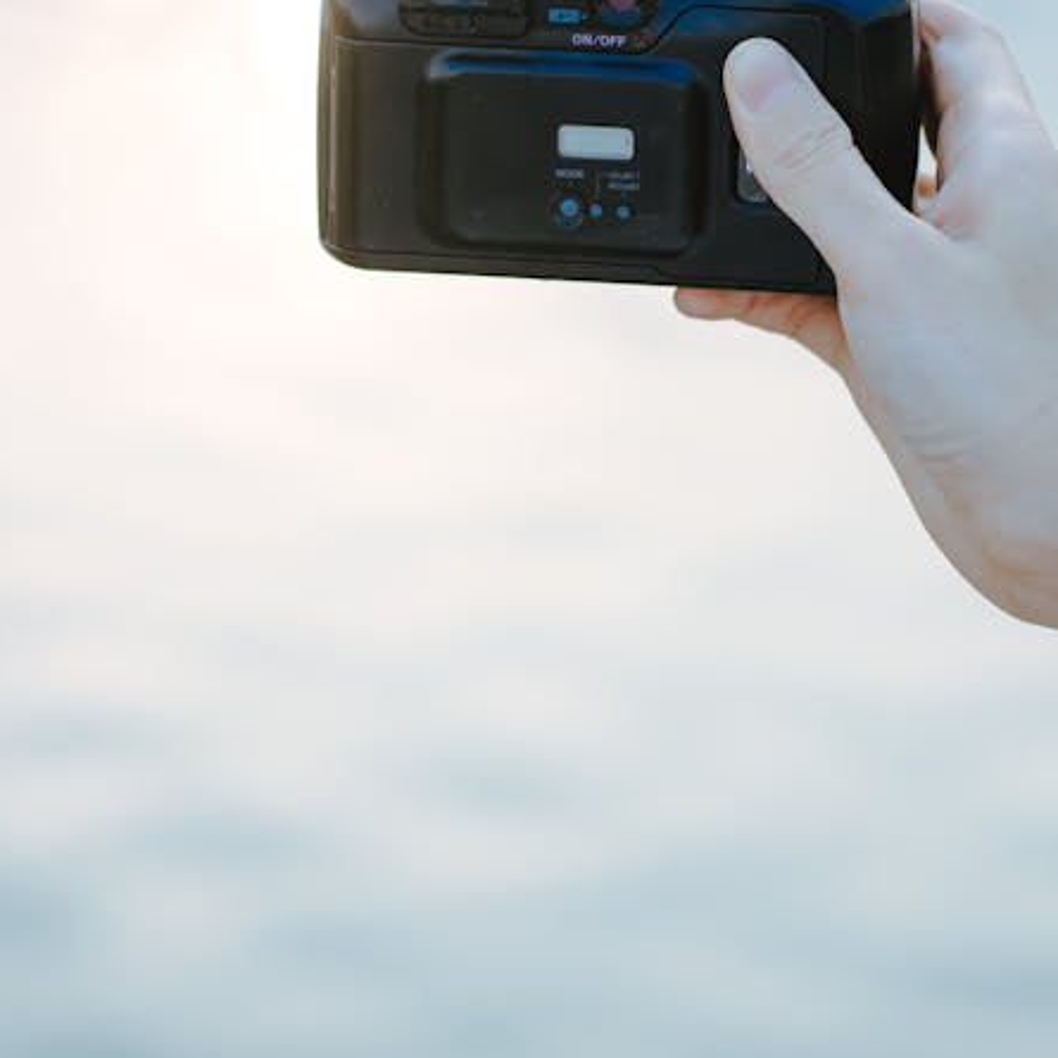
The range from the camera to the black analog camera is 107.0 cm.
Along the camera's viewing axis, pixel (678,96) is 106.7 cm out.
The depth of pixel (961,39) is 107.4 cm.
The distance of the black analog camera near (590,98) from pixel (507,146) is about 2.1 cm.
The distance between the lens and pixel (507,146) is 107.4 cm.
The range from the camera to pixel (1035,576) is 97.1 cm.
In the real scene, pixel (961,39) and pixel (678,96) are separated by 6.2 cm, point to point.
